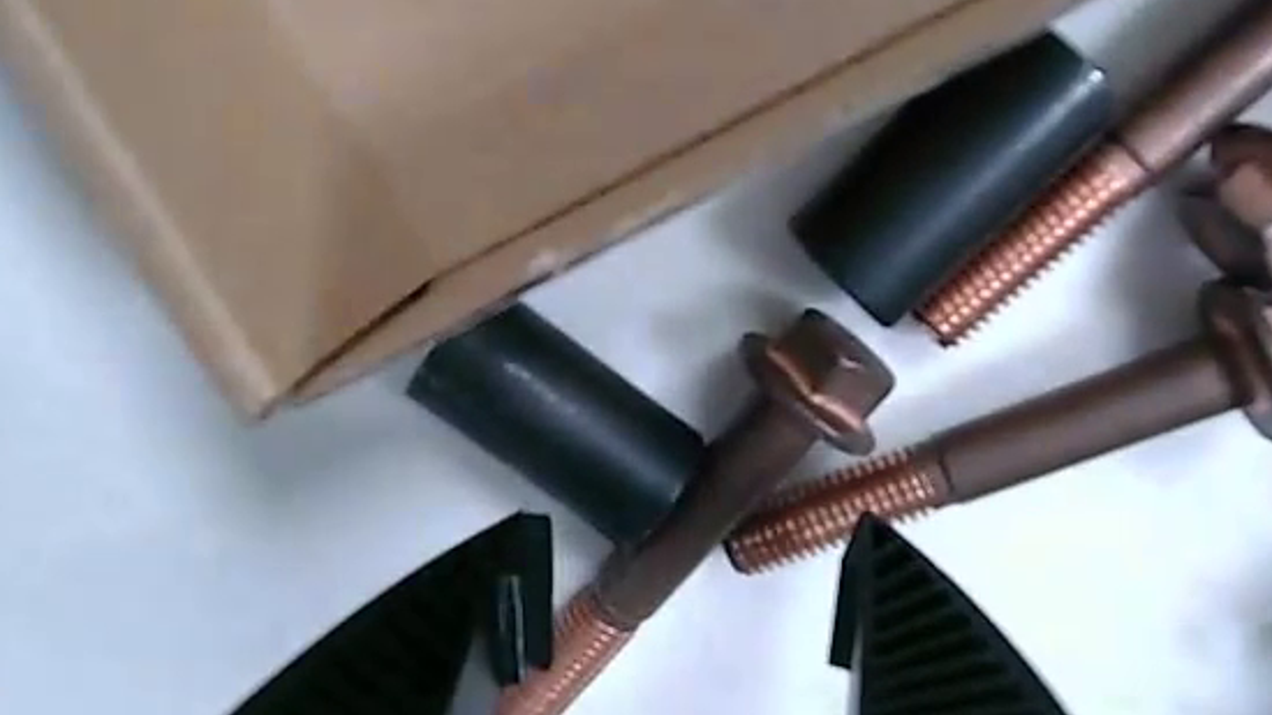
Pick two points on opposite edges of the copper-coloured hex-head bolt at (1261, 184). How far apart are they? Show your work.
Real size: about 2.0 cm
Edges: (1261, 128), (1261, 283)
Size in the image = 283 - 128 = 155 px
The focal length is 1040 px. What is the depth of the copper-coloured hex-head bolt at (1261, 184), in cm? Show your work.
Distance = focal length * real size / size in the image = 1040 * 2.0 / 155 = 13.4 cm
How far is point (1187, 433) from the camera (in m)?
0.155
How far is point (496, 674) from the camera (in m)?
0.118
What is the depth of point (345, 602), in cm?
16.8
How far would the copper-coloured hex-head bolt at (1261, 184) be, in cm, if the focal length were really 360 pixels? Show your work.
Distance = focal length * real size / size in the image = 360 * 2.0 / 155 = 4.6 cm
